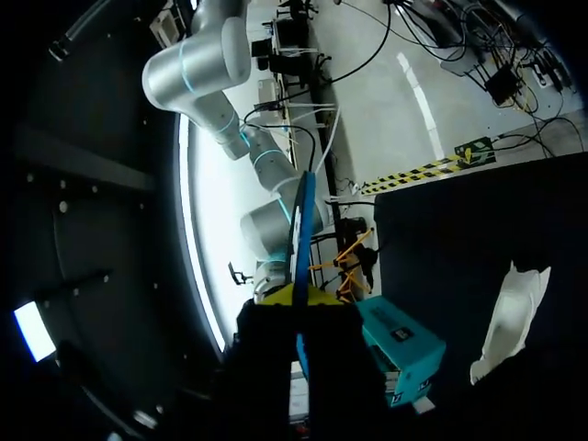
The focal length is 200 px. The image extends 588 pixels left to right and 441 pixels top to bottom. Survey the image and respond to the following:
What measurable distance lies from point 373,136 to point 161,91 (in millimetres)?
2026

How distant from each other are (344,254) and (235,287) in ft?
6.18

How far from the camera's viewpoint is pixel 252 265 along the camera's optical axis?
302.2 cm

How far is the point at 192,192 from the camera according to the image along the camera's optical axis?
2906 mm

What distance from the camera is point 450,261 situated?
33.3cm

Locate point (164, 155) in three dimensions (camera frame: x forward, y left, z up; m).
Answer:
(2.569, 2.229, 1.018)

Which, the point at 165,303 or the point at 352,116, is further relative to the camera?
the point at 165,303

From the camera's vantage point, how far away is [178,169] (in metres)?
2.53

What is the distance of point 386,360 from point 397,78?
1920 mm

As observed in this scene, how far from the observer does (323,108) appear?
264.4cm

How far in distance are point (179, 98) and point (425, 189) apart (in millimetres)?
554

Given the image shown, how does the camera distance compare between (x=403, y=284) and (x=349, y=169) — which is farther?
(x=349, y=169)

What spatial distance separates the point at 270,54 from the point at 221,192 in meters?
2.33

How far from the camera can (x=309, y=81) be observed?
2.62m

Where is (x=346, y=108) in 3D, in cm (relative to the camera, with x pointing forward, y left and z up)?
(222.6, -64.5, 142.5)

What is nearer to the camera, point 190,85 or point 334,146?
point 190,85

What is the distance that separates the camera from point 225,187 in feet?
9.74

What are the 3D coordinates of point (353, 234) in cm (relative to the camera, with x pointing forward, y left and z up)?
(257.5, -75.6, -24.9)

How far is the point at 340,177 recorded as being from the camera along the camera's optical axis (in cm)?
299.3

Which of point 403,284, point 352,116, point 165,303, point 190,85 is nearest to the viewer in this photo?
point 190,85

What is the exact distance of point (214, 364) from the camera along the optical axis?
103.34 inches

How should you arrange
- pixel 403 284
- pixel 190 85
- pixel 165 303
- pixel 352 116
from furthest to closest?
pixel 165 303
pixel 352 116
pixel 403 284
pixel 190 85

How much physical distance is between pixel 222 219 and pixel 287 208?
287.9 cm
